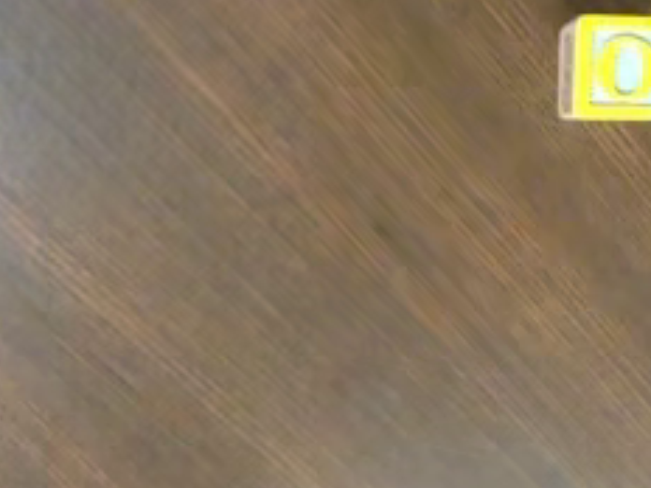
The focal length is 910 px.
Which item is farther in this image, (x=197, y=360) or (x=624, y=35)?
(x=197, y=360)

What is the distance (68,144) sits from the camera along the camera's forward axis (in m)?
0.316

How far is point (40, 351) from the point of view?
1.068 feet

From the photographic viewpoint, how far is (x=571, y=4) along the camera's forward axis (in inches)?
11.61

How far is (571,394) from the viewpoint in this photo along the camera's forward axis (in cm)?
31.2

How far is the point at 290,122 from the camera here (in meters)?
0.308

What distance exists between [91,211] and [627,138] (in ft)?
0.586

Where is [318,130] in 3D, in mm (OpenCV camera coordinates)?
(-1, -37, 308)

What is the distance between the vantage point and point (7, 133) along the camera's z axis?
1.039 ft

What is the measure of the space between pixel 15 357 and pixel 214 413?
0.068 metres

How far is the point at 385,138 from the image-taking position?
30.6 centimetres

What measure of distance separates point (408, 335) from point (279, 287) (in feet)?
0.152

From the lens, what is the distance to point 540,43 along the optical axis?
0.975 ft

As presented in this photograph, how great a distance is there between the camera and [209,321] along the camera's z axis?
1.048 feet

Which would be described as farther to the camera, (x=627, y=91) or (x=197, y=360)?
(x=197, y=360)

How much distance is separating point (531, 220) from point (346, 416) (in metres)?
0.094

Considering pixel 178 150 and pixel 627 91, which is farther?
pixel 178 150

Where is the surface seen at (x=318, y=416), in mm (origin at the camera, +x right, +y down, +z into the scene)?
(-2, 60, 320)

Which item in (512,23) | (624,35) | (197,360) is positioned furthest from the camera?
(197,360)

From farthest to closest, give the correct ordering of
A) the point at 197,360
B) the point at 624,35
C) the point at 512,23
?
the point at 197,360, the point at 512,23, the point at 624,35

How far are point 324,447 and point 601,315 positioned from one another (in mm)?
108

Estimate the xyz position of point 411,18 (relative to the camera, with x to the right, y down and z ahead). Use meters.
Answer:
(0.028, -0.072, 0.300)

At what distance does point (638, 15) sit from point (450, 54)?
6.3cm
